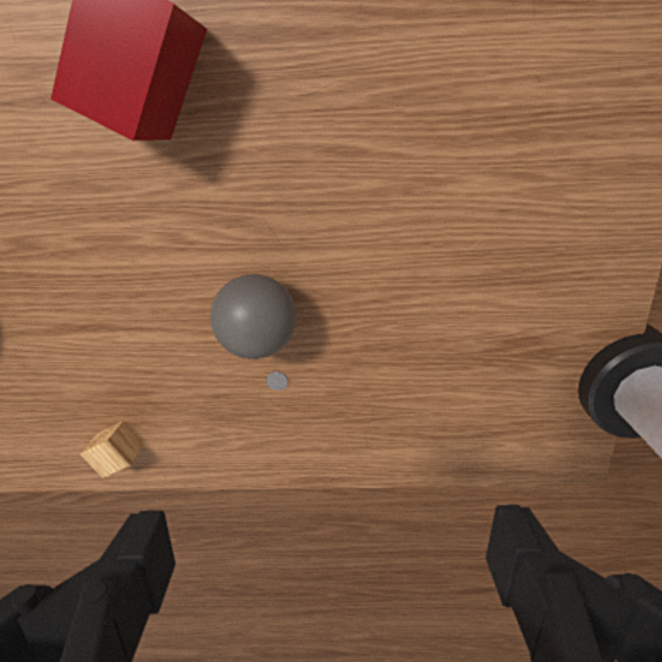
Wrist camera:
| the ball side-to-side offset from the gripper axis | Left by 5 centimeters |
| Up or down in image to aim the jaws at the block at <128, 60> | Up |
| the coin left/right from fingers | Left by 5 centimeters |
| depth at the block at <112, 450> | 37 centimeters |
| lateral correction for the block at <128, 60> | Left by 11 centimeters |
